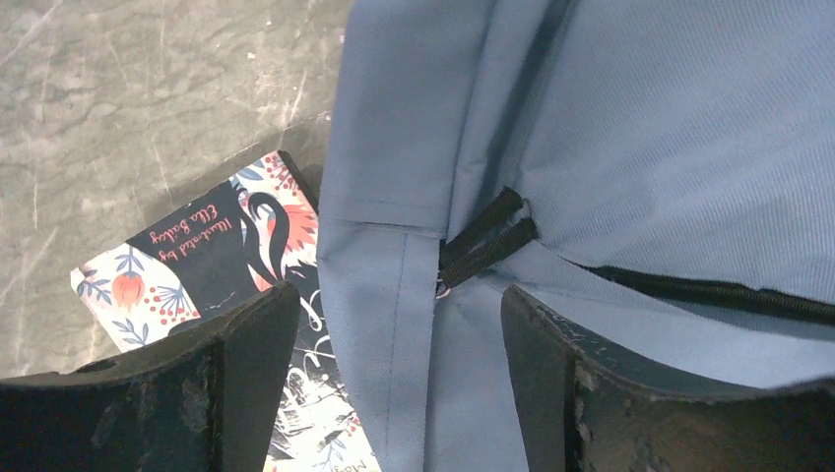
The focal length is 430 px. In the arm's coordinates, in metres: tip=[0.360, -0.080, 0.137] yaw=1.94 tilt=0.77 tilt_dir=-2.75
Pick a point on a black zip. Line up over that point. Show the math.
Black zip: at (705, 292)
Spot straight below the gripper: (405, 267)
Gap right in the image ≈ 0.127 m
Gap up in the image ≈ -0.007 m
Image right, in the arm's axes = (cos(yaw), sin(yaw)) = (cos(1.94), sin(1.94)) = (-0.361, 0.933)
Image up, in the arm's axes = (-sin(yaw), cos(yaw)) = (-0.933, -0.361)
Move = gap right · image right + gap up · image up = 0.127 · (-0.361, 0.933) + (-0.007) · (-0.933, -0.361) = (-0.039, 0.121) m
Goal = tip + move = (0.360, -0.080) + (-0.039, 0.121) = (0.321, 0.041) m
Distance to move = √((-0.039)² + 0.121²) = 0.127 m
Lined up before the move (within 0.02 m)? 0.127 ≥ 0.02, so no
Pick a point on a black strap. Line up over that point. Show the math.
Black strap: at (465, 261)
Spot straight below the gripper: (405, 267)
Gap right in the image ≈ 0.026 m
Gap up in the image ≈ 0.004 m
Image right, in the arm's axes = (cos(yaw), sin(yaw)) = (cos(1.94), sin(1.94)) = (-0.361, 0.933)
Image up, in the arm's axes = (-sin(yaw), cos(yaw)) = (-0.933, -0.361)
Move = gap right · image right + gap up · image up = 0.026 · (-0.361, 0.933) + 0.004 · (-0.933, -0.361) = (-0.013, 0.023) m
Goal = tip + move = (0.360, -0.080) + (-0.013, 0.023) = (0.347, -0.057) m
Distance to move = √((-0.013)² + 0.023²) = 0.026 m
Lined up before the move (within 0.02 m)? 0.026 ≥ 0.02, so no
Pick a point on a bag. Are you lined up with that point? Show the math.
Bag: at (636, 110)
Spot straight below the gripper: (405, 267)
Gap right in the image ≈ 0.083 m
Gap up in the image ≈ 0.063 m
Image right, in the arm's axes = (cos(yaw), sin(yaw)) = (cos(1.94), sin(1.94)) = (-0.361, 0.933)
Image up, in the arm's axes = (-sin(yaw), cos(yaw)) = (-0.933, -0.361)
Move = gap right · image right + gap up · image up = 0.083 · (-0.361, 0.933) + 0.063 · (-0.933, -0.361) = (-0.089, 0.055) m
Goal = tip + move = (0.360, -0.080) + (-0.089, 0.055) = (0.271, -0.025) m
Distance to move = √((-0.089)² + 0.055²) = 0.105 m
Lined up (within 0.02 m)? 0.105 ≥ 0.02, so no
